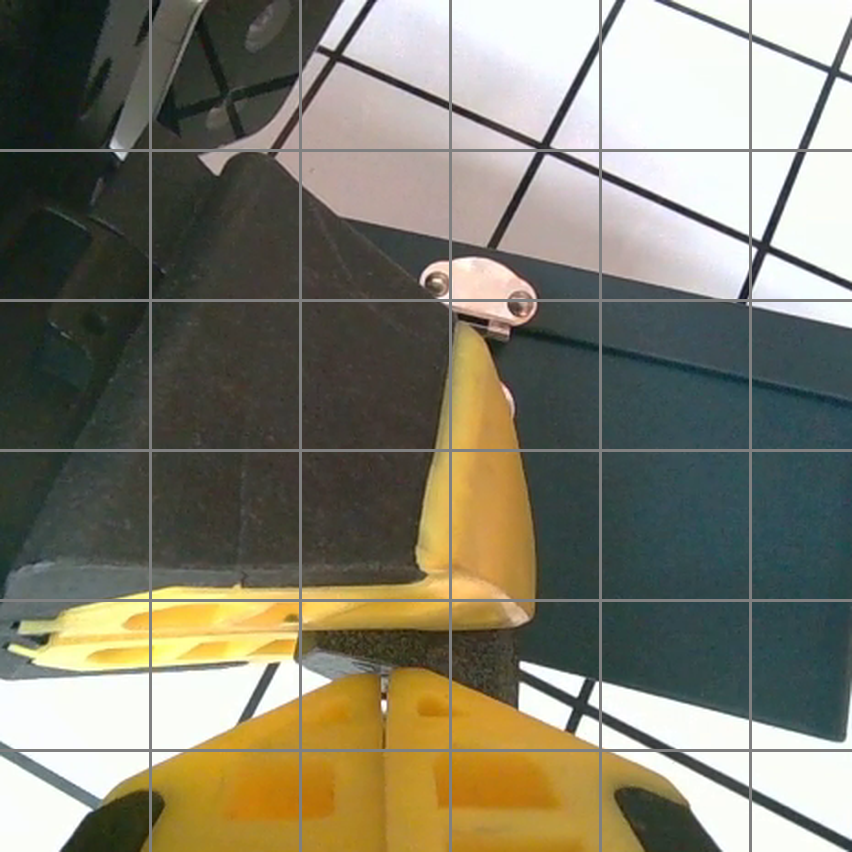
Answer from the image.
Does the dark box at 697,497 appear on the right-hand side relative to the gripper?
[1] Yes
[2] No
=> 1
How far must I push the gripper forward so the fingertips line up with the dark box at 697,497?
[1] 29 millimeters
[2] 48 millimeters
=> 2
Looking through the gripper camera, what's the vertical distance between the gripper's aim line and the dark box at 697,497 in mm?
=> 4 millimeters up
